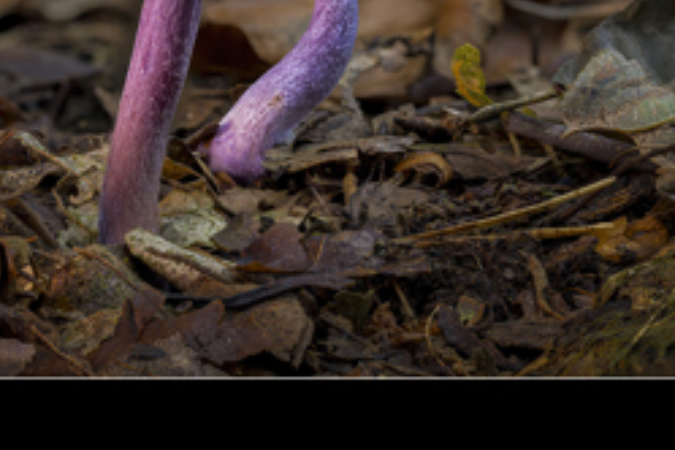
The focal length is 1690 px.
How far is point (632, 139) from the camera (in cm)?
19.0
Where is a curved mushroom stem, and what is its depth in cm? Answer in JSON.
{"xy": [158, 52], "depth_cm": 18.3}
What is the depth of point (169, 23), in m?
0.183
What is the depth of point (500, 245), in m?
0.177
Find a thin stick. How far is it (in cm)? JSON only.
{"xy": [510, 215], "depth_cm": 18.0}
